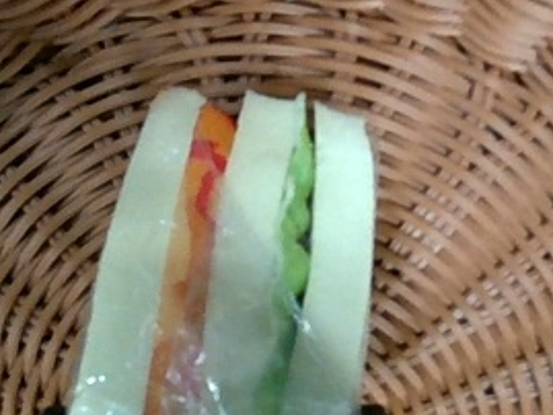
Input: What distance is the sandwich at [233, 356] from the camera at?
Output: 140 mm
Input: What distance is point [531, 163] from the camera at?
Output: 185 mm
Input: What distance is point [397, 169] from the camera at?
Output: 186 mm
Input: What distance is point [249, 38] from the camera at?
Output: 184 mm
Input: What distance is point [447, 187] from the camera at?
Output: 186 mm
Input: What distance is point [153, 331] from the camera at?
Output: 140 mm
